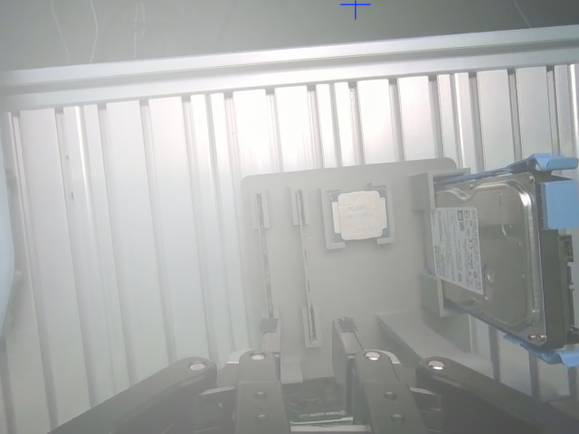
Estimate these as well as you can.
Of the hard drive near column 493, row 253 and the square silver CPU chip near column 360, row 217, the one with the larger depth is the square silver CPU chip.
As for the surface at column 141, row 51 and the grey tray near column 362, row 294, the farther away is the surface at column 141, row 51.
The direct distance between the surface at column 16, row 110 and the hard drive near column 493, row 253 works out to 42.2 cm.
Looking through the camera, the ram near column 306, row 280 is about 32.6 cm away.
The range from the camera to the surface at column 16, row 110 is 33.2 cm.
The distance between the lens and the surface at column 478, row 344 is 35.4 cm.
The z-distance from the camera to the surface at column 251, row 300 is 34.2 cm.
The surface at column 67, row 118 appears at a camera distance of 33.3 cm.
